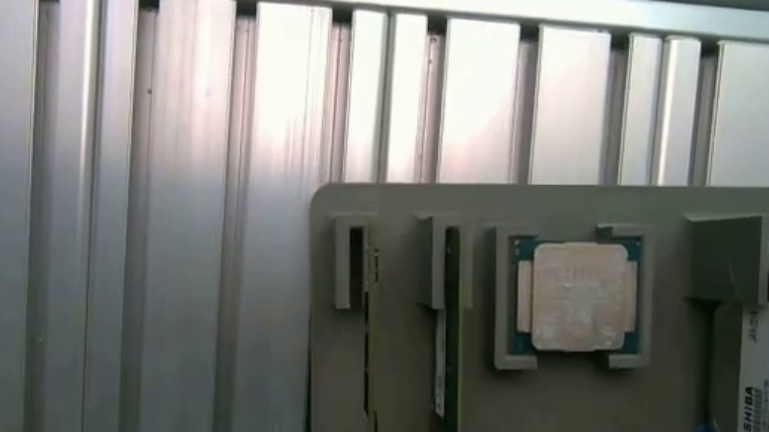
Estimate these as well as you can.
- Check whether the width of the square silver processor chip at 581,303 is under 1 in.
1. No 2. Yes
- 1.
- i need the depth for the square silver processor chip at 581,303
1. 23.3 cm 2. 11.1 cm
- 1.
